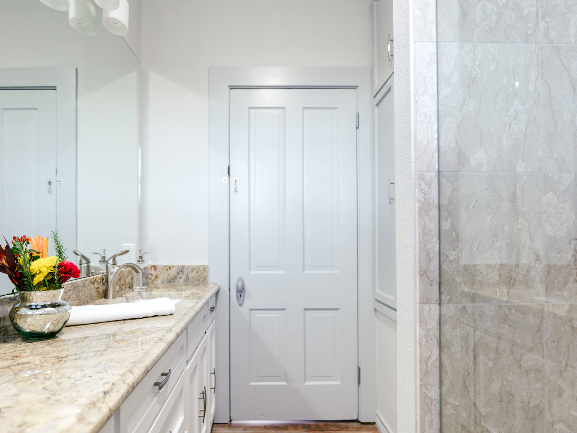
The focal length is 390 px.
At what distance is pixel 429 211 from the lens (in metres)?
1.00

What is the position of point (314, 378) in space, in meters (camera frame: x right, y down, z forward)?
(0.16, 1.01, 2.44)

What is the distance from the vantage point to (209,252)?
2.45 meters

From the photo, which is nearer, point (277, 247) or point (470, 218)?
point (470, 218)

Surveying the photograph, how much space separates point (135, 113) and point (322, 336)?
5.72 ft

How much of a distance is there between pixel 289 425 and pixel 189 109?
2.04 metres

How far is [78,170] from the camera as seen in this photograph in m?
1.57

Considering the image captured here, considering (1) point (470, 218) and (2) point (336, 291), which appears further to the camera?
(2) point (336, 291)

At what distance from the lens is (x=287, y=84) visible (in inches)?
97.9

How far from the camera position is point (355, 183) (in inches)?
97.7

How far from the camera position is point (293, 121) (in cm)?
250

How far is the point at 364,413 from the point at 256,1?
8.66 feet

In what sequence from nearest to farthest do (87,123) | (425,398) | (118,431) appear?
1. (118,431)
2. (425,398)
3. (87,123)

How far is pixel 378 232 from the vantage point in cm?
239

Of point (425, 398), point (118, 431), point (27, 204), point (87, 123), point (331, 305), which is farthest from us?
point (331, 305)

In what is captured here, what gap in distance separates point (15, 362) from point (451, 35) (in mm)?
1244

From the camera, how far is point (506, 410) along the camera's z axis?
0.82 meters

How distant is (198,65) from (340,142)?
3.32 feet

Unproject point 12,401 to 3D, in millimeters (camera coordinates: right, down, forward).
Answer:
(-446, 300, 632)

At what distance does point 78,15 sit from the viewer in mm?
1521

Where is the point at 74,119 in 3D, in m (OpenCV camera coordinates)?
(-0.81, -0.36, 1.51)

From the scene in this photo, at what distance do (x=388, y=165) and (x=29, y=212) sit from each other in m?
1.71
